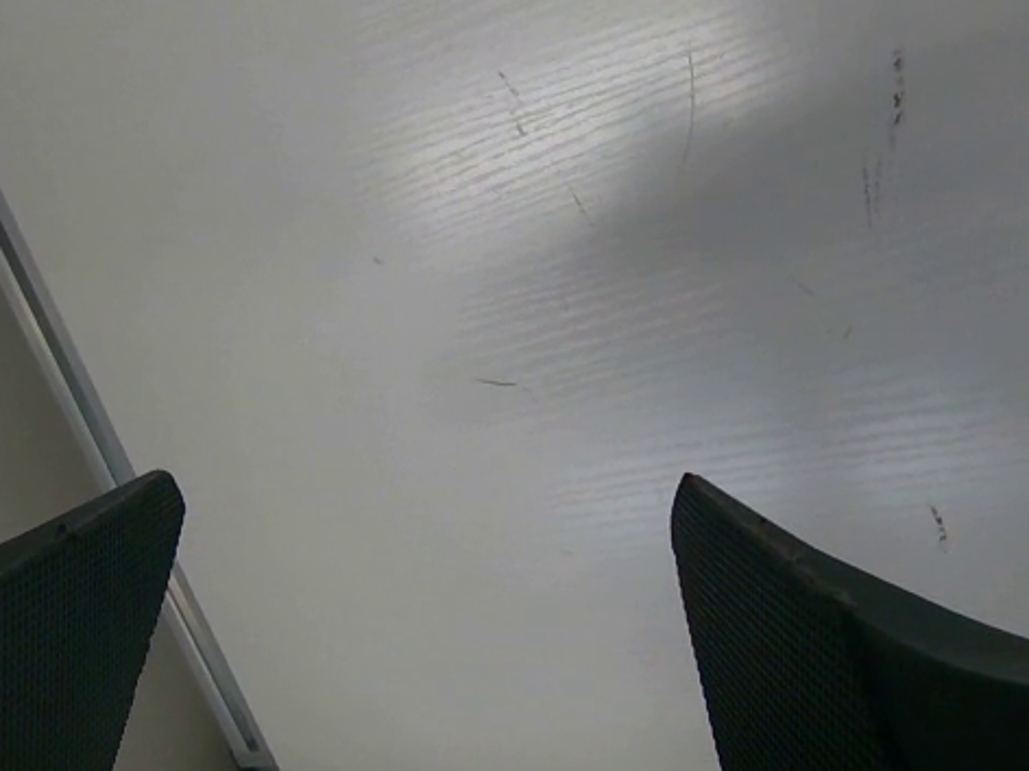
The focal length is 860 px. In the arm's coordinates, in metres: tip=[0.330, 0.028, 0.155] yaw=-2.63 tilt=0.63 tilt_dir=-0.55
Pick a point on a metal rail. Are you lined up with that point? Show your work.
Metal rail: pixel (20, 273)
Going straight down, the gripper lands at: (592, 304)
Gap right in the picture ≈ -0.245 m
Gap up in the picture ≈ -0.008 m (measured parallel to the ground, though from here the point appears above the landing spot)
Picture right, in the arm's axes = (cos(yaw), sin(yaw)) = (cos(-2.63), sin(-2.63)) = (-0.872, -0.490)
Picture up, in the arm's axes = (-sin(yaw), cos(yaw)) = (0.490, -0.872)
Move = gap right × picture right + gap up × picture up = -0.245 × (-0.872, -0.490) + (-0.008) × (0.490, -0.872) = (0.210, 0.127) m
New position = tip + move = (0.330, 0.028) + (0.210, 0.127) = (0.540, 0.155) m
Length of the move = √(0.210² + 0.127²) = 0.245 m
Lined up (within 0.02 m)? 0.245 ≥ 0.02, so no
